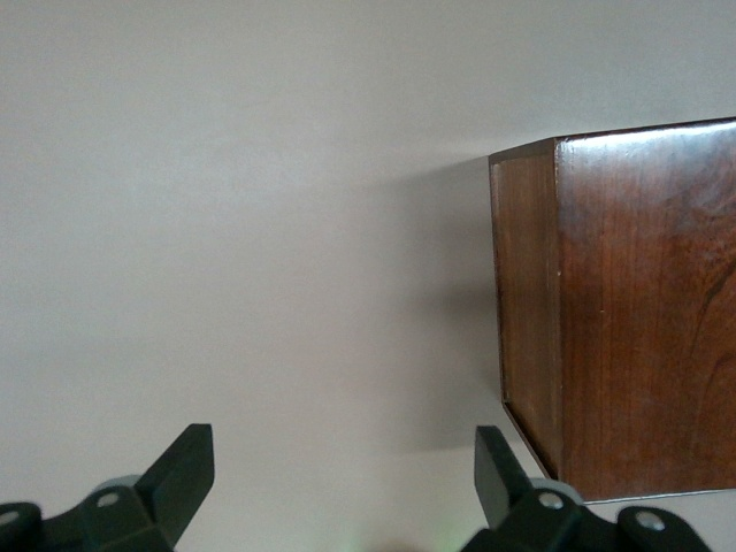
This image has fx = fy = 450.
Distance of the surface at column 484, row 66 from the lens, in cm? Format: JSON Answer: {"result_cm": 54.5}
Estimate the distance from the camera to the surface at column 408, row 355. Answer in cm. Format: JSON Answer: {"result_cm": 62.0}
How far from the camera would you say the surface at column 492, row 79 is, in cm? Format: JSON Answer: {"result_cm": 54.8}
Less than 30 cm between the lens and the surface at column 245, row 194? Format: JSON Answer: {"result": false}
